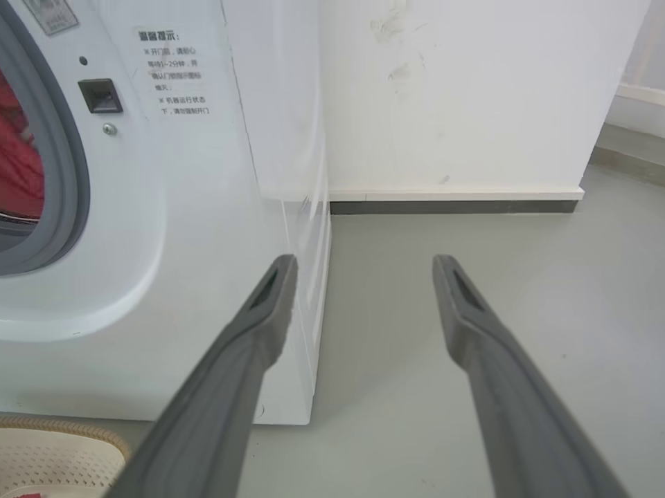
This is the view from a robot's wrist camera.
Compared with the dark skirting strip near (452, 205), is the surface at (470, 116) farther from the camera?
no
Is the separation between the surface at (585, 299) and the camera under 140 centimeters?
yes
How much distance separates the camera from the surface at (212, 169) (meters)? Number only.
0.244
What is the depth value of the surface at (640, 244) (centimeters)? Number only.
78.6
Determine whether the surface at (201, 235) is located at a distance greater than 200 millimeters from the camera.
yes
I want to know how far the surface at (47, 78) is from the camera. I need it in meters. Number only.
0.234
